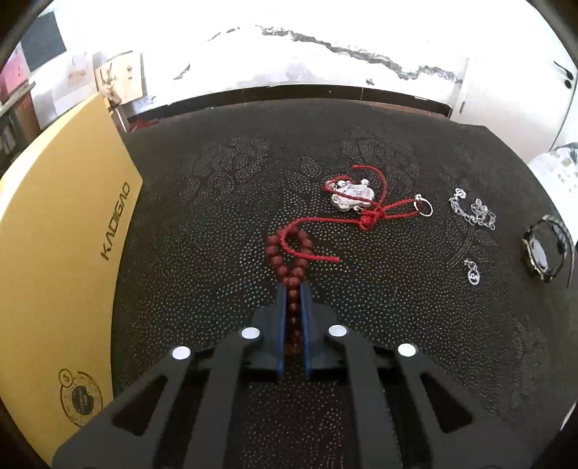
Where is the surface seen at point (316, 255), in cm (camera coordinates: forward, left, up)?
(14.2, -1.7, -1.4)

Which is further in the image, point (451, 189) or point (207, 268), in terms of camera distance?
point (451, 189)

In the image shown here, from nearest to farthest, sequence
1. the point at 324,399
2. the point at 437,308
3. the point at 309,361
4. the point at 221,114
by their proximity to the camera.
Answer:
the point at 309,361 → the point at 324,399 → the point at 437,308 → the point at 221,114

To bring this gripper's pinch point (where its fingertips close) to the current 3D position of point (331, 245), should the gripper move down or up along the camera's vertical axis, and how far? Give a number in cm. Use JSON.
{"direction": "up", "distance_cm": 2.7}

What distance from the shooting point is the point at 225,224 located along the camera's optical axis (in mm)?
157

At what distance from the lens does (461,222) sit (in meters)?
0.157

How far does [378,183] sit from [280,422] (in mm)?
193

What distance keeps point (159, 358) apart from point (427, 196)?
245mm

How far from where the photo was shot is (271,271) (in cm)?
13.7

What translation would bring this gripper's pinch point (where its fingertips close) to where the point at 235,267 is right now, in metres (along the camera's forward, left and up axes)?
(0.008, 0.035, 0.013)

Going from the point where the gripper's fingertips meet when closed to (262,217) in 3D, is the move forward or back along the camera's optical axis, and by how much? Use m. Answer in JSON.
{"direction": "forward", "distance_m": 0.030}

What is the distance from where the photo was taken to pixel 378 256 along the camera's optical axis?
142 mm

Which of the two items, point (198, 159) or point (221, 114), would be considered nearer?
point (198, 159)

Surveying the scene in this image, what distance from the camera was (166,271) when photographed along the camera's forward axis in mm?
136

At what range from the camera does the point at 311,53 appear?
1.009 metres

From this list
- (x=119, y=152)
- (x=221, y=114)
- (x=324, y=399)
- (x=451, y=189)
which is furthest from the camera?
(x=221, y=114)

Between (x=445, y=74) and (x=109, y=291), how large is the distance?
79.09 inches

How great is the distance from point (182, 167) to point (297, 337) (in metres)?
0.188

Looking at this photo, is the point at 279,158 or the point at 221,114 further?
the point at 221,114

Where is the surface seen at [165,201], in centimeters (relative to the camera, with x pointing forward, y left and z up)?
(17.3, 11.0, 2.9)

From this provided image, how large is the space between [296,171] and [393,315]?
0.453 feet

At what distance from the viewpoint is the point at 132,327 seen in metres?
0.112

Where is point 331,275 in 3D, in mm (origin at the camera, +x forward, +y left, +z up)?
(135, -26, -26)

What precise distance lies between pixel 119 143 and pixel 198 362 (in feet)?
0.596

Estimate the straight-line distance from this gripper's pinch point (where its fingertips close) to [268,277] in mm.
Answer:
16

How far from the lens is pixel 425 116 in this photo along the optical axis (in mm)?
280

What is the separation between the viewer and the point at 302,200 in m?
0.169
